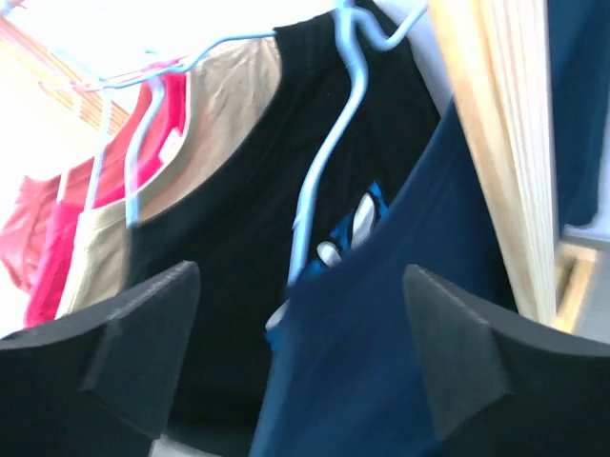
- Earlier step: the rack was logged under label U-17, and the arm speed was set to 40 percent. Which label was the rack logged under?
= U-17
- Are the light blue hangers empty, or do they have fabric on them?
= They have fabric on them.
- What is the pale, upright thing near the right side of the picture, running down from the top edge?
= It is a light wooden post or beam.
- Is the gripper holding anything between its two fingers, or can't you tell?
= I can't tell for sure; dark fabric is visible between the fingers, but no clear grip can be seen.
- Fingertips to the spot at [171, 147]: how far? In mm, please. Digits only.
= 249
